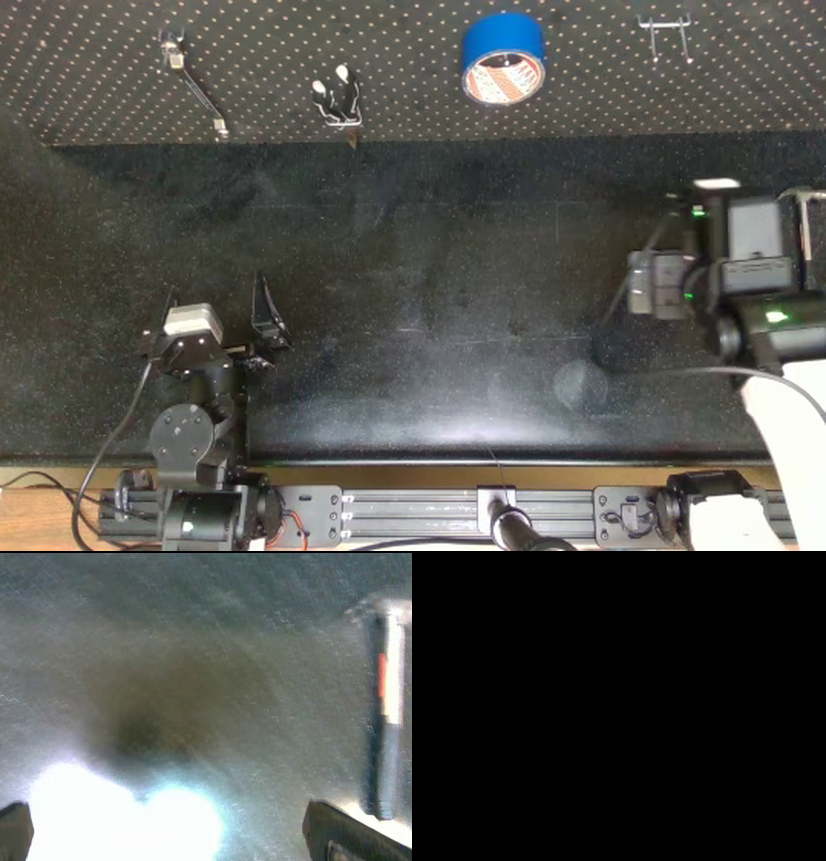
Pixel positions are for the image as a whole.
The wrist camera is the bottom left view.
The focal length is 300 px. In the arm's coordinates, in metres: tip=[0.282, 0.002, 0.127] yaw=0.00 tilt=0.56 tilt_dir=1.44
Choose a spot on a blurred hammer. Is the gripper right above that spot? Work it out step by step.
Blurred hammer: at (386, 706)
Where the gripper would land: (157, 767)
Gap right in the image ≈ 0.188 m
Gap up in the image ≈ 0.053 m
Image right, in the arm's axes = (cos(yaw), sin(yaw)) = (cos(0.00), sin(0.00)) = (1.000, 0.000)
Image up, in the arm's axes = (-sin(yaw), cos(yaw)) = (0.000, 1.000)
Move = gap right × image right + gap up × image up = 0.188 × (1.000, 0.000) + 0.053 × (0.000, 1.000) = (0.188, 0.053) m
New position = tip + move = (0.282, 0.002) + (0.188, 0.053) = (0.470, 0.055) m
Distance to move = √(0.188² + 0.053²) = 0.195 m
Lined up (within 0.02 m)? 0.195 ≥ 0.02, so no
